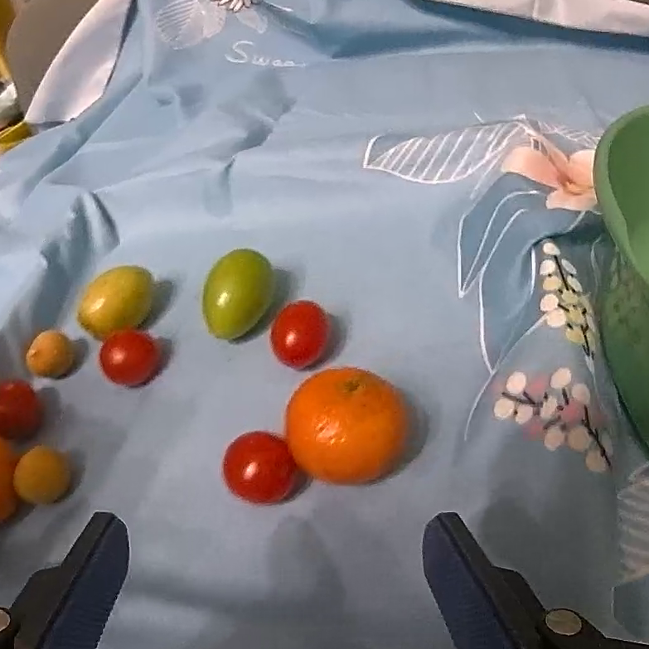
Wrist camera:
To reach the tomato @ (261, 474) in this image, which way should the green fruit @ (238, 287) go vertically? Answer: Down
Does the tomato @ (261, 474) measure over 40 mm across? Answer: No
